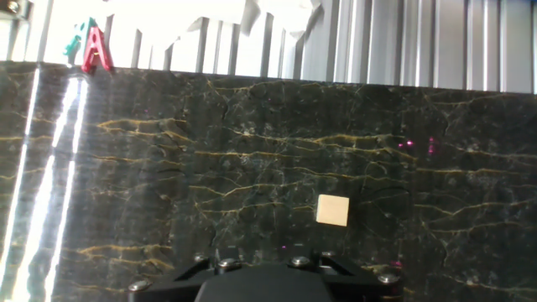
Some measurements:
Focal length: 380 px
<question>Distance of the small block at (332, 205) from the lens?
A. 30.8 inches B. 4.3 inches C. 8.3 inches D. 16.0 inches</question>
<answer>D. 16.0 inches</answer>
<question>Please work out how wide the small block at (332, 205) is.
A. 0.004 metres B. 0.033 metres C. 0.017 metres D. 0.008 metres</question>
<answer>B. 0.033 metres</answer>
